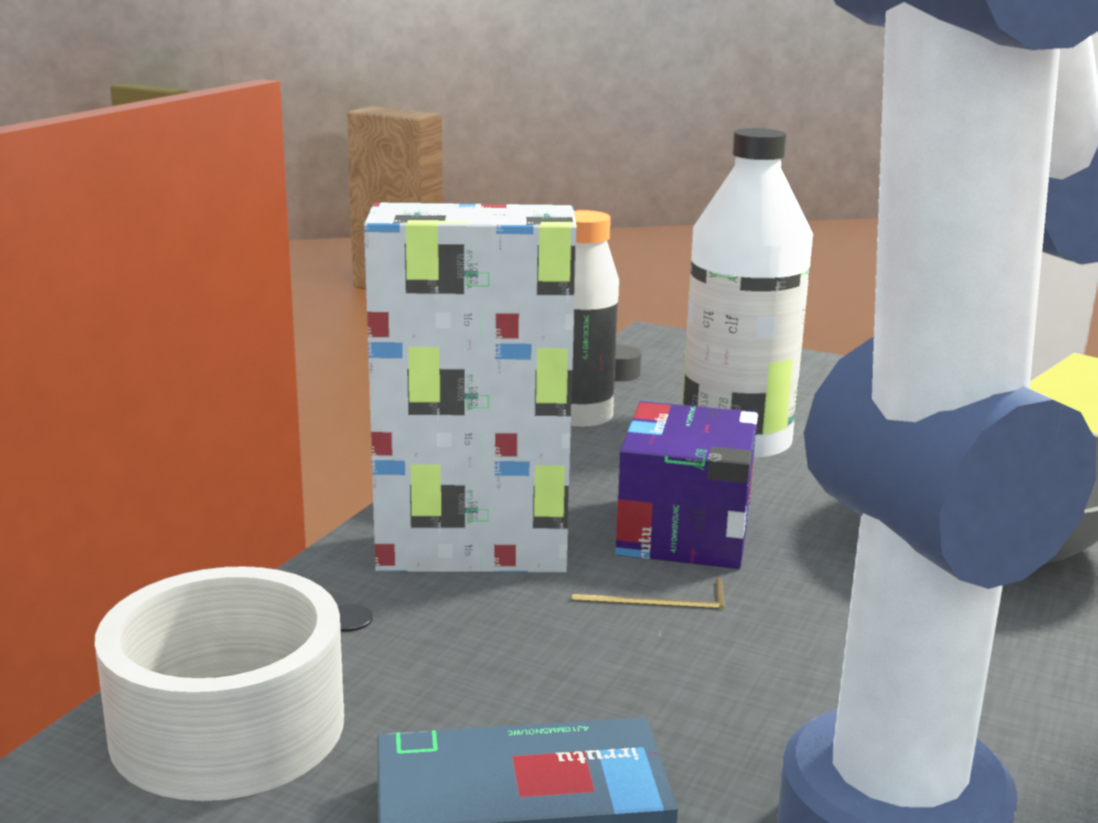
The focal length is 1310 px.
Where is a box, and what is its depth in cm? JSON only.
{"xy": [685, 484], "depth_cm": 65.3}
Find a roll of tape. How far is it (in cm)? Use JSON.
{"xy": [223, 714], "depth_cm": 47.7}
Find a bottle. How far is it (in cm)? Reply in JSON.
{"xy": [749, 293], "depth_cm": 75.6}
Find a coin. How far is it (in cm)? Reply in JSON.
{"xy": [354, 617], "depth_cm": 61.0}
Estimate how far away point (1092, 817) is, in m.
0.491
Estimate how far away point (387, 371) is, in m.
0.614
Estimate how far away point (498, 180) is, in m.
3.740
